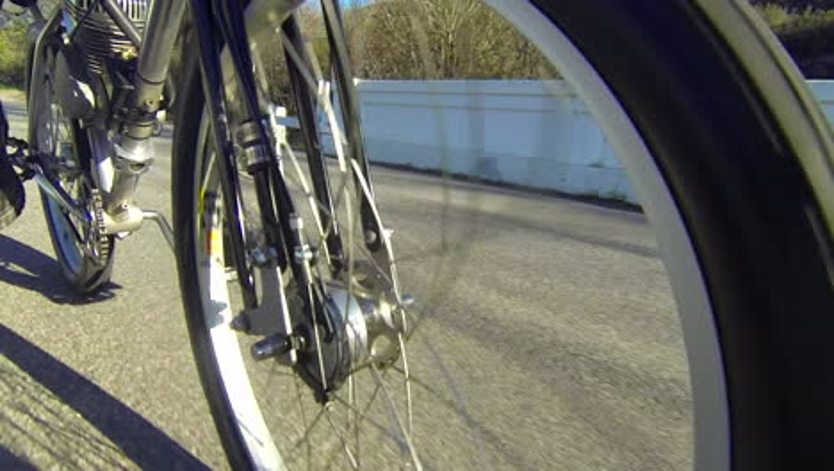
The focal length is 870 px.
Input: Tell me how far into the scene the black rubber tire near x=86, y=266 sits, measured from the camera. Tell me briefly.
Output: Close to 2.04 m.
